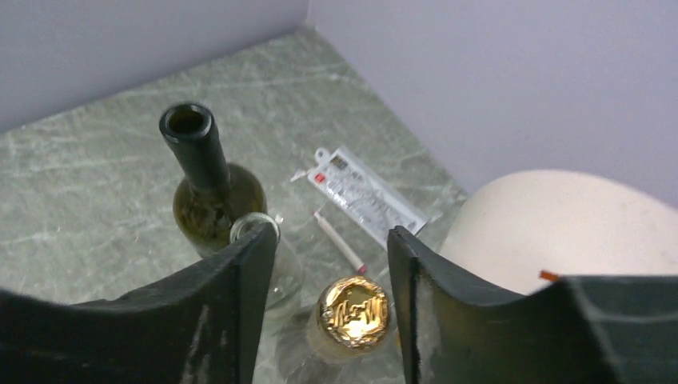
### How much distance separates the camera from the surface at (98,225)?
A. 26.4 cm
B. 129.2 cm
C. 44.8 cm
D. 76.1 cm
C. 44.8 cm

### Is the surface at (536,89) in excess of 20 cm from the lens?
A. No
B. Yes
B. Yes

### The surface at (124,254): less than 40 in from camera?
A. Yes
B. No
A. Yes

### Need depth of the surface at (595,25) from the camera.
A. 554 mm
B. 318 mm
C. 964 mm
B. 318 mm

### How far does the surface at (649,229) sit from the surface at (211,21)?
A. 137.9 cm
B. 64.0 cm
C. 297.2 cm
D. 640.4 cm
B. 64.0 cm

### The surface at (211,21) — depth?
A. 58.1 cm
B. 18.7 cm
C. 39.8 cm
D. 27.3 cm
A. 58.1 cm

